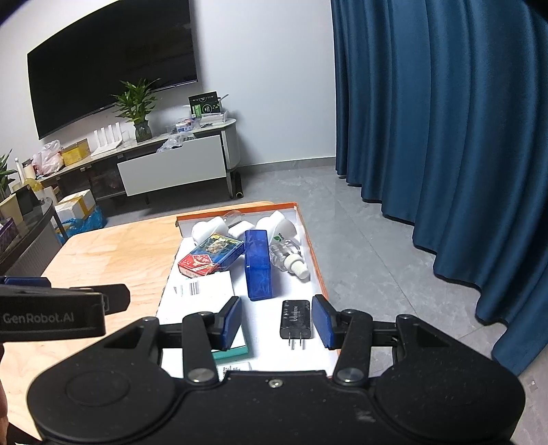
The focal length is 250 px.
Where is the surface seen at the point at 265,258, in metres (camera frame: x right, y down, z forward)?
(-0.015, 0.026, 0.340)

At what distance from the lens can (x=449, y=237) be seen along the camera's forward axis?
31.23 inches

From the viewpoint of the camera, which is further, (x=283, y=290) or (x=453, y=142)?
(x=453, y=142)

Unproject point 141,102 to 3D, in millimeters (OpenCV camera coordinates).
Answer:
(-847, -855, 1258)

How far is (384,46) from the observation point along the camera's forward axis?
935 mm

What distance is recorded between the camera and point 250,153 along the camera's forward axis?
1828 mm

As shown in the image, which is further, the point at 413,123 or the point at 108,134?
the point at 108,134

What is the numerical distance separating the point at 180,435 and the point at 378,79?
142.6 cm

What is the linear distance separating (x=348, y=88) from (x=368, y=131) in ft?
1.351

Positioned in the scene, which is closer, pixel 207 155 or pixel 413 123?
pixel 413 123

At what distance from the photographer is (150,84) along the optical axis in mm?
1304

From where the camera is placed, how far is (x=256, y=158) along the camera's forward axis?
185.5 centimetres

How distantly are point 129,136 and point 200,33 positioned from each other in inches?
35.17

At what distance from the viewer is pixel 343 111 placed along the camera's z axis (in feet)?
4.884

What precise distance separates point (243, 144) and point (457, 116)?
144.5 cm

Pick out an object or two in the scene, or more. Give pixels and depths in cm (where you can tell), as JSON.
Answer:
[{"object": "orange-rimmed white tray", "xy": [313, 265], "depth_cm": 36.5}, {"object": "clear bottle", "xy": [289, 257]}, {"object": "blue case", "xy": [259, 269], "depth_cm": 33.1}, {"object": "black charger", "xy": [296, 318], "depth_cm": 31.0}, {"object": "teal-and-white box", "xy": [202, 291], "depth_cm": 30.7}, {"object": "wall screen", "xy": [113, 65], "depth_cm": 115.9}]

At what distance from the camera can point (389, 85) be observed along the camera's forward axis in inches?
41.79

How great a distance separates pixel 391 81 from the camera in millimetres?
1026
